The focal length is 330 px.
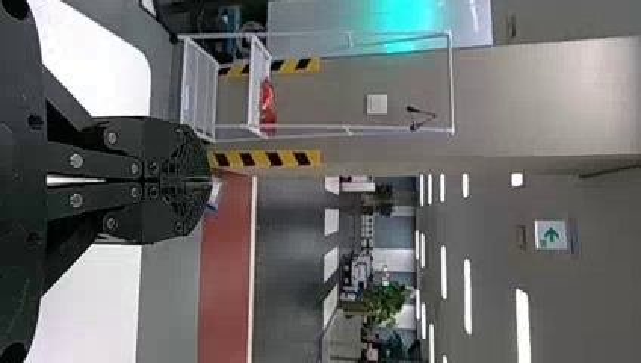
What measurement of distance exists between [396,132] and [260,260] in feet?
6.914

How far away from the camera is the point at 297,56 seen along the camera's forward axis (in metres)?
2.187

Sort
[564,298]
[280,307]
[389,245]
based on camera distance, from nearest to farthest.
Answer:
[564,298]
[280,307]
[389,245]

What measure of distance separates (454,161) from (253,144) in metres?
1.290

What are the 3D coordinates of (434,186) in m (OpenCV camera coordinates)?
(3.392, 0.198, 9.738)

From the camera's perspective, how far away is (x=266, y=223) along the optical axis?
3.528 m

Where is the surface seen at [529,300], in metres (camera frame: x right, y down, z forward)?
(2.177, 1.250, 3.375)

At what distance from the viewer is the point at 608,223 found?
219.1cm

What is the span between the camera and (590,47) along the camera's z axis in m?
1.840

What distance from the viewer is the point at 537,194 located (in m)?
3.227

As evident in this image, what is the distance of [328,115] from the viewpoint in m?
2.094

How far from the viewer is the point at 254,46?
1.887 meters

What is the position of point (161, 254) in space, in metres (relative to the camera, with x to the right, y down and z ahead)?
(-0.900, 0.422, 1.838)

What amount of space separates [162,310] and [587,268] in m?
2.956

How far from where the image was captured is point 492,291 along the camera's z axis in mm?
4607

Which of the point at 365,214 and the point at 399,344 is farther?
the point at 365,214

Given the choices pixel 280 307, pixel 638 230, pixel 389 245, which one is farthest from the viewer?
pixel 389 245

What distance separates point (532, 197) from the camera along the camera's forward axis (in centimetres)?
332.8

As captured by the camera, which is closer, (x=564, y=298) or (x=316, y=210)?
(x=564, y=298)

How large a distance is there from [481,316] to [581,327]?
2.828 metres

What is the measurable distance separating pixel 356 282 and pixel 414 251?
6.618 m

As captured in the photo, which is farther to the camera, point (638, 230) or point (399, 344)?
point (399, 344)

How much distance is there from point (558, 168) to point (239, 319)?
2.728 metres
